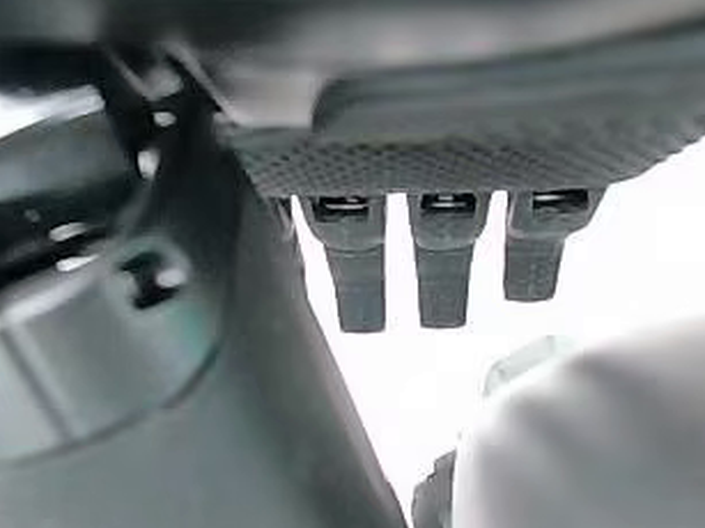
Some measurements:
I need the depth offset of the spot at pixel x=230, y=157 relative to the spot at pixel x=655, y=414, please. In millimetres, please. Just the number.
-50
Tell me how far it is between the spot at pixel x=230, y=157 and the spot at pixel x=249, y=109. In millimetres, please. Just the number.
5
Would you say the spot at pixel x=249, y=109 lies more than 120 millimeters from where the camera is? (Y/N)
N
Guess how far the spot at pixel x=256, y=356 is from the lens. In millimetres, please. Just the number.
63
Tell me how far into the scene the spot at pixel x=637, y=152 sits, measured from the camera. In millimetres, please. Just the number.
77
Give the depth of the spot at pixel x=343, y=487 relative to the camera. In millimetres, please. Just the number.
71
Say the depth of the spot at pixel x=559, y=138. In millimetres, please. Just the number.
72
